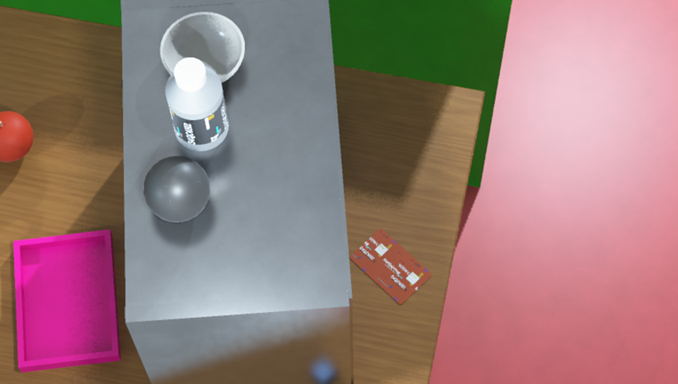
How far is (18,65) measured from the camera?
1921mm

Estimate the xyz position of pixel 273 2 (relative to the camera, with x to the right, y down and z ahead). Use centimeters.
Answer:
(-7.1, -20.2, 162.4)

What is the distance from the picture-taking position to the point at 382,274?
5.893ft

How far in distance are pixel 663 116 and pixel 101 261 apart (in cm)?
140.6

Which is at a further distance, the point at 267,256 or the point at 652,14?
the point at 652,14

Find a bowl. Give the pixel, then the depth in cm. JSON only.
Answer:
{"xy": [204, 43], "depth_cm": 160.0}

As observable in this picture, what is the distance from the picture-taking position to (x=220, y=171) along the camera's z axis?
1543 millimetres

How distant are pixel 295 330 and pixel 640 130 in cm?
147.7

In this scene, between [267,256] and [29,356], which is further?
[29,356]

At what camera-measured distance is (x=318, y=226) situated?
1.516 metres

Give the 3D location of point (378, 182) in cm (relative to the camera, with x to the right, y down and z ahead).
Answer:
(4.8, -1.1, 184.6)

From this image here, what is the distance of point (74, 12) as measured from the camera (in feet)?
8.282

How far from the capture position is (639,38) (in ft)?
9.637

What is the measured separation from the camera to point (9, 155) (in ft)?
5.998

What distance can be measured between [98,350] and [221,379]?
17.9 centimetres

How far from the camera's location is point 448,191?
1840mm

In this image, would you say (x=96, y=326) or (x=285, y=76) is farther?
(x=96, y=326)

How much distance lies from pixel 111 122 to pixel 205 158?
1.217 feet

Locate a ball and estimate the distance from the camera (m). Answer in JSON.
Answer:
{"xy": [177, 189], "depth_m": 1.466}
